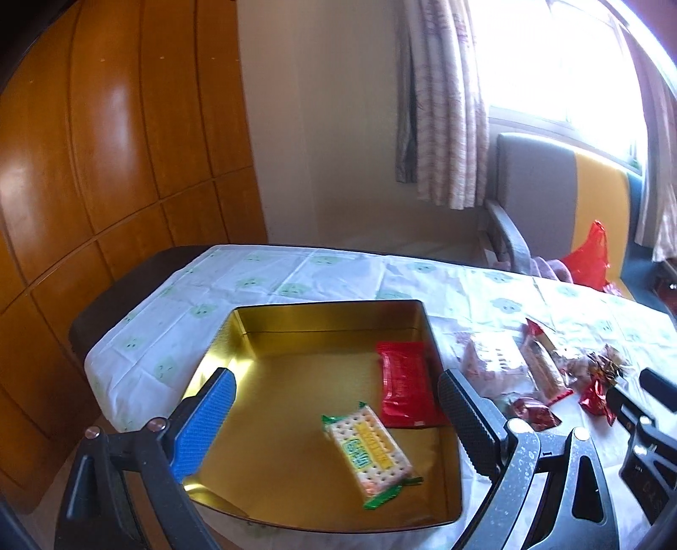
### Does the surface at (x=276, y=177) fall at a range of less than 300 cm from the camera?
yes

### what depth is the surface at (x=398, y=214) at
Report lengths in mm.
1363 mm

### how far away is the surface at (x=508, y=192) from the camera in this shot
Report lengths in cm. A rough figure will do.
83 cm

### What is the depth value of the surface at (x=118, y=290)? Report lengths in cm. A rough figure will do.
60 cm

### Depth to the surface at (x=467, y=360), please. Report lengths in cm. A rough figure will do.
26 cm

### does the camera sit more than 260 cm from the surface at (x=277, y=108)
no

